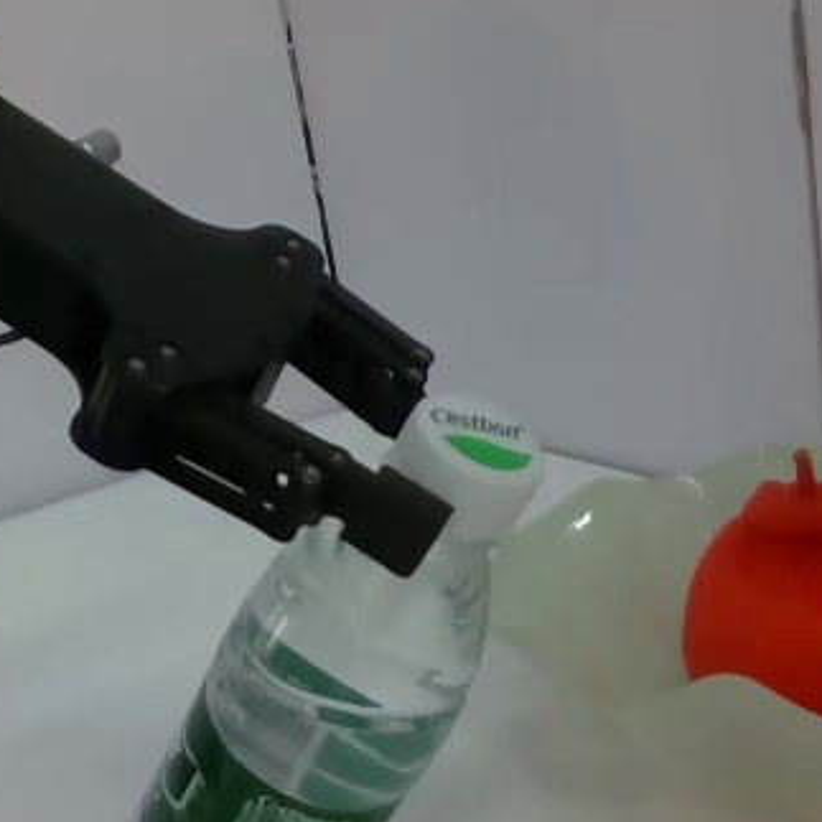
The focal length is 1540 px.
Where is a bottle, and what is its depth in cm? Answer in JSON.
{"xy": [329, 701], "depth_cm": 36.3}
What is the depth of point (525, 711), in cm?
55.3
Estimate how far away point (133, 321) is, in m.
0.333
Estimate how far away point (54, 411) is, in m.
0.926
